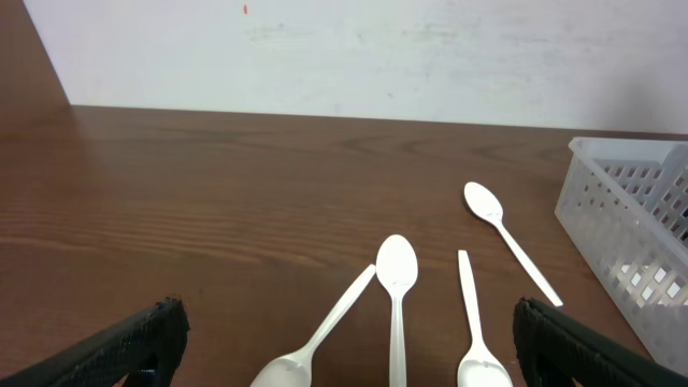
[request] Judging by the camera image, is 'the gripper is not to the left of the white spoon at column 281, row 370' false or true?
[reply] true
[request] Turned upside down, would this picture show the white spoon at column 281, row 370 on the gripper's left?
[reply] no
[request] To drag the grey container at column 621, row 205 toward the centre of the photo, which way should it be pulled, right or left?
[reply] left
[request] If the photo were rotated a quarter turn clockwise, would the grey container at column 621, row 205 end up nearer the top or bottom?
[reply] bottom
